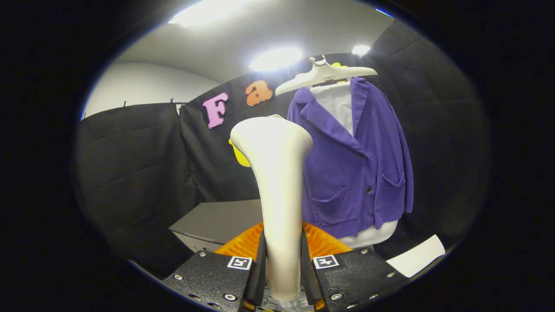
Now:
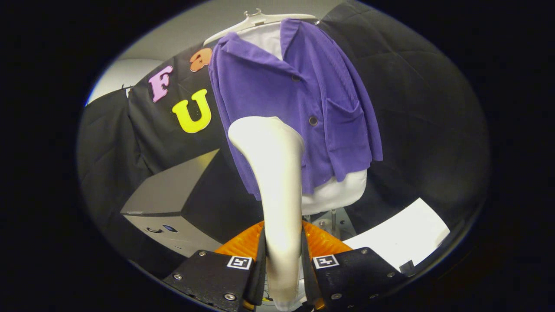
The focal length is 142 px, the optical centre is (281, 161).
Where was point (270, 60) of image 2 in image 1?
[345, 138]
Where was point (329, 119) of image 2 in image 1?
[380, 189]
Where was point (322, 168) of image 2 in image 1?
[367, 220]
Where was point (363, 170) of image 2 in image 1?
[395, 220]
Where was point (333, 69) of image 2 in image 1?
[389, 146]
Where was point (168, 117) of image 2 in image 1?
[224, 146]
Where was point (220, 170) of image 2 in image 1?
hidden
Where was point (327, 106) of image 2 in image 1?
[381, 180]
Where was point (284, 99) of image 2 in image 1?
[350, 172]
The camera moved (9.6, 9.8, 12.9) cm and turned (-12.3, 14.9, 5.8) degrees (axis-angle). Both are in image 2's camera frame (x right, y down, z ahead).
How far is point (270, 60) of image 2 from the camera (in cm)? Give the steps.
Same point in image 1: (345, 138)
Lens distortion: too large to triangulate
Depth ≈ 24.7 cm
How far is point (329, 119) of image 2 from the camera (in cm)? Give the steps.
Same point in image 1: (380, 189)
Lens distortion: too large to triangulate
Depth ≈ 30.8 cm
